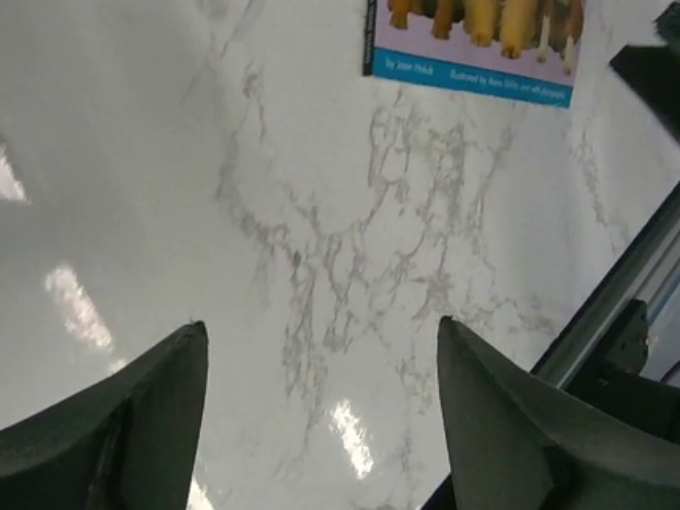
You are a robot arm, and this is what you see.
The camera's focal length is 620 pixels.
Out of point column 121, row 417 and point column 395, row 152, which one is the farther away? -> point column 395, row 152
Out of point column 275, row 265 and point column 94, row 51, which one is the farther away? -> point column 275, row 265
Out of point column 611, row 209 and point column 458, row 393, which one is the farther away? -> point column 611, row 209
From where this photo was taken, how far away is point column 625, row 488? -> about 56 mm
